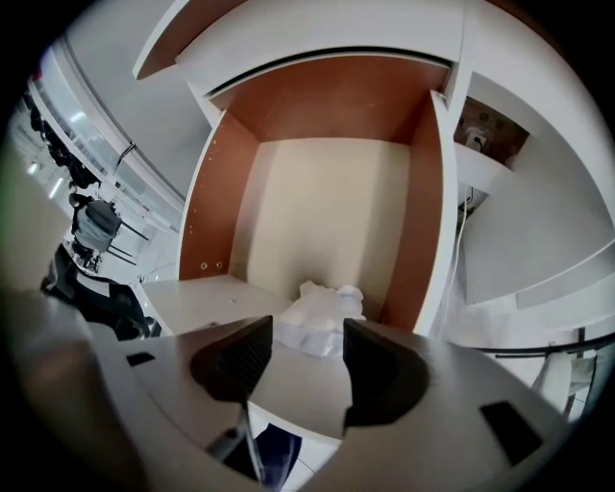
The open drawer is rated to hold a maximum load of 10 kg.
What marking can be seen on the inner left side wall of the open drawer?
It has a few small round holes or fittings in it.
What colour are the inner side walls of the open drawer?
Reddish brown
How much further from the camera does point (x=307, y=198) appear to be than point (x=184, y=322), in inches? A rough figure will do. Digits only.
5
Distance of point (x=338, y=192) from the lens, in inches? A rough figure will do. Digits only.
8
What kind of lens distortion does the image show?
Fisheye distortion
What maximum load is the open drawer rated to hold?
The open drawer is rated to hold 10 kg.
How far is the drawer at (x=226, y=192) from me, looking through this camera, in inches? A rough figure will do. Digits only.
9
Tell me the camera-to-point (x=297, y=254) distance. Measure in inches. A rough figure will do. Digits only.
9
